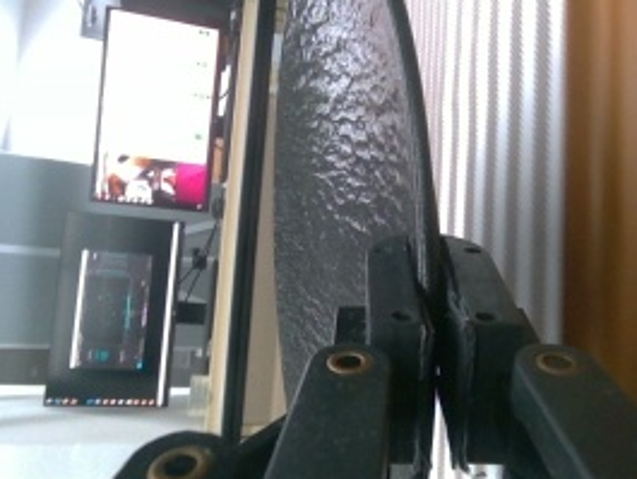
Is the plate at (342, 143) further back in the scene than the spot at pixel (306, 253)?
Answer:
No.
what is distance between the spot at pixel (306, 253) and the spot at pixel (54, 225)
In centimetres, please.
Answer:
About 204 centimetres apart.
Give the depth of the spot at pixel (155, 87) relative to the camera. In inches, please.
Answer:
It's about 69 inches away.
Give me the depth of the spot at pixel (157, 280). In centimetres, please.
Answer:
It's roughly 174 centimetres from the lens.
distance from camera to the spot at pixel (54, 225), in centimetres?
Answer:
The spot at pixel (54, 225) sits about 201 centimetres away.
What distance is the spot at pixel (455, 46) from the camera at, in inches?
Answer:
Close to 13 inches.
